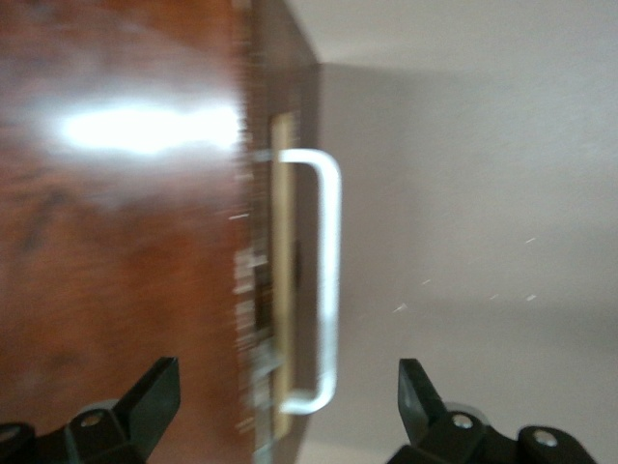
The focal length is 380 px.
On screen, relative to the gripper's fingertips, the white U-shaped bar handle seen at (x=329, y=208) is higher.
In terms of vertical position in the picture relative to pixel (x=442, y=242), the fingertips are further down.
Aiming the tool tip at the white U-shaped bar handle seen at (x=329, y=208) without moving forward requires 21 millimetres right and 73 millimetres up.
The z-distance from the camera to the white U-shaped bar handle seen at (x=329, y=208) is 226 millimetres.
